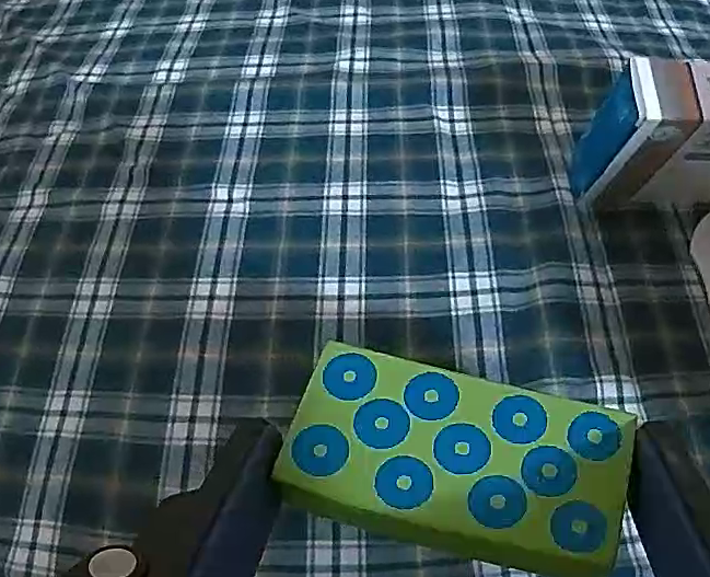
The 3D distance between the spot at pixel column 484, row 218 and the spot at pixel column 257, row 232 comes to 7.3 centimeters.
The real-world distance between the spot at pixel column 556, row 192 and the spot at pixel column 400, row 147 is approximately 5.7 centimeters.
Straight-line distance, the spot at pixel column 659, row 381 to the spot at pixel column 259, row 376: 11.1 centimeters.
The camera sees the spot at pixel column 257, row 232 at a depth of 21.3 centimeters.
Between the spot at pixel column 484, row 218 and the spot at pixel column 259, row 376, the one that comes first in depth is the spot at pixel column 259, row 376.
